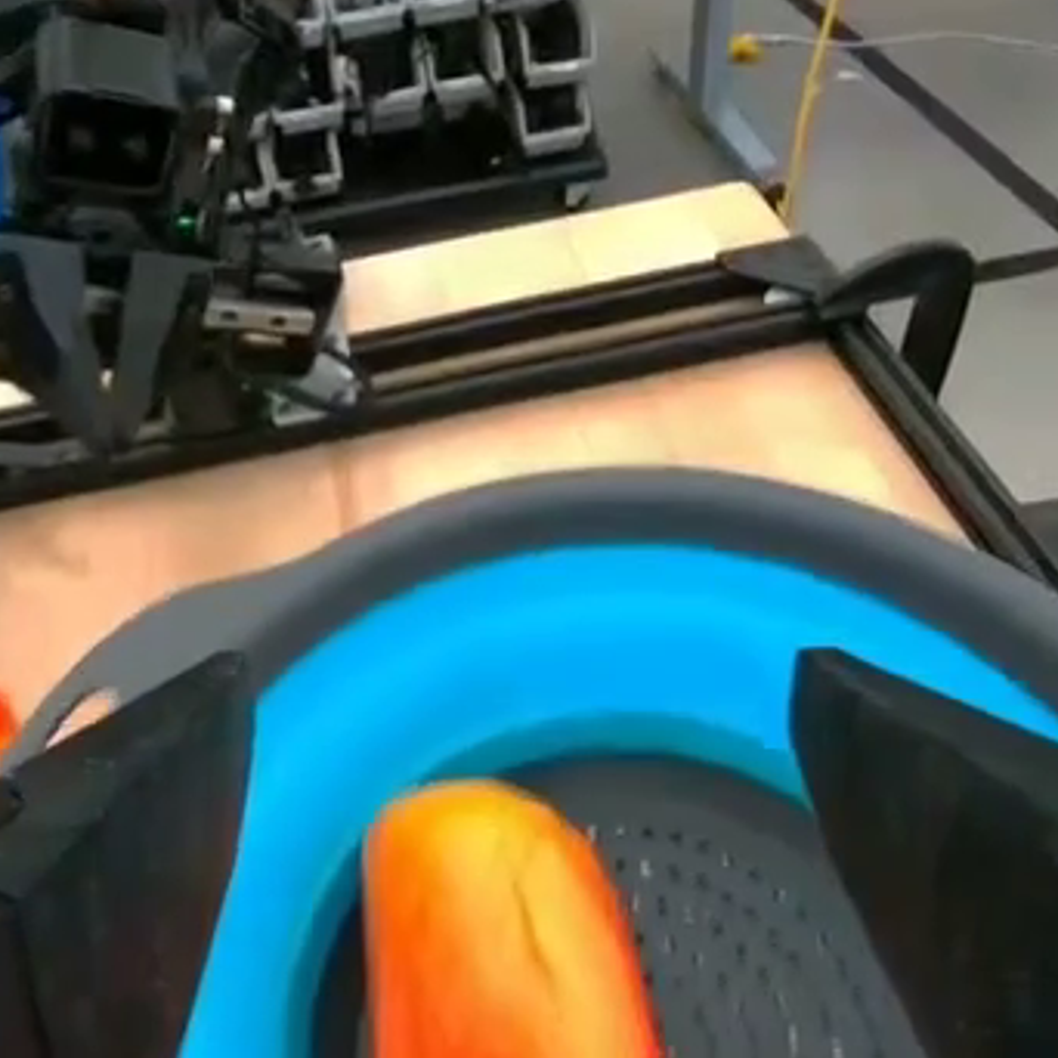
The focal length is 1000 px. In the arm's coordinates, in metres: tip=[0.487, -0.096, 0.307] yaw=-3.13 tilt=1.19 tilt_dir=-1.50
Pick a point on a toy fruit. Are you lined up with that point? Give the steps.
Toy fruit: pixel (496, 932)
Where the gripper would land if it went straight down: (562, 1019)
Gap right in the picture ≈ -0.010 m
Gap up in the picture ≈ 0.016 m
Picture right, in the arm's axes = (cos(yaw), sin(yaw)) = (cos(-3.13), sin(-3.13)) = (-1.000, -0.012)
Picture up, in the arm's axes = (-sin(yaw), cos(yaw)) = (0.012, -1.000)
Move = gap right × picture right + gap up × picture up = -0.010 × (-1.000, -0.012) + 0.016 × (0.012, -1.000) = (0.010, -0.016) m
Goal = tip + move = (0.487, -0.096) + (0.010, -0.016) = (0.497, -0.112) m
Distance to move = √(0.010² + (-0.016)²) = 0.019 m
Lined up (within 0.02 m)? 0.019 < 0.02, so yes
